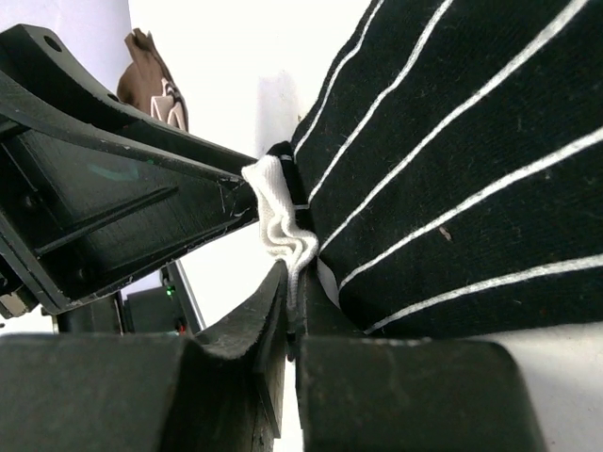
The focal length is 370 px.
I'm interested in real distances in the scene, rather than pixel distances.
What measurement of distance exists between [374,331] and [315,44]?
97 mm

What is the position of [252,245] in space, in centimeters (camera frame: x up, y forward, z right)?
(-1.3, 22.2, -3.4)

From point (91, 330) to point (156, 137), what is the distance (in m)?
0.345

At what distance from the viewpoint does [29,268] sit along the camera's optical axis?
4.93 inches

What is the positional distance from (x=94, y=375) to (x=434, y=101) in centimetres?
7.3

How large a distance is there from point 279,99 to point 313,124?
4.6 cm

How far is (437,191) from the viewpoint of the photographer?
7.9 centimetres

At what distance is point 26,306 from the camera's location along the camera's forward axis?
127mm

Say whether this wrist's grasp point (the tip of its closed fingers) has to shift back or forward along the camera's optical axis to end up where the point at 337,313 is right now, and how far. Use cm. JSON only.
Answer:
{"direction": "back", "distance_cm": 5.6}

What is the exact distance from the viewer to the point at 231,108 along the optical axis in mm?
213

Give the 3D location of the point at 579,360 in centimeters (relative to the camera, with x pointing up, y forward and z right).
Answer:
(-2.5, 6.8, 5.1)

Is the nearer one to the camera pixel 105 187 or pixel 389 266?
pixel 389 266

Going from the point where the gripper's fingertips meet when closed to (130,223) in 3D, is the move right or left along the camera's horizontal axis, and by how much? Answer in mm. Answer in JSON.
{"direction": "left", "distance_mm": 61}

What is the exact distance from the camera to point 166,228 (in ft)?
0.458

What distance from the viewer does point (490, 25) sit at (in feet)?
0.207

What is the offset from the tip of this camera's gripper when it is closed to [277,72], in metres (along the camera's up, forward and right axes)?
(0.082, 0.005, -0.008)

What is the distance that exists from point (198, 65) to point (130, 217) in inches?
6.41

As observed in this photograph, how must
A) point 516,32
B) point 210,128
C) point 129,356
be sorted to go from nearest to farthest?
point 129,356
point 516,32
point 210,128

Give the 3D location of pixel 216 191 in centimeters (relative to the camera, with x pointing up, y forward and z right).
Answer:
(1.2, 13.6, -3.4)

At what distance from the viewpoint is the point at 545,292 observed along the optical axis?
65 mm

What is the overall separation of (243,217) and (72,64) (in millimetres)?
105

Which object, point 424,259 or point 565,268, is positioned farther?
point 424,259

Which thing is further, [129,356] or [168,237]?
[168,237]

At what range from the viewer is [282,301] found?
101 millimetres

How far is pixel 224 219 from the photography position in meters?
0.141

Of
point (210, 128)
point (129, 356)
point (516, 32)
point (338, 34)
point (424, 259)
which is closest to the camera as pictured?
point (129, 356)

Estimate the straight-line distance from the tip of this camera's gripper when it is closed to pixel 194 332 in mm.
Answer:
329
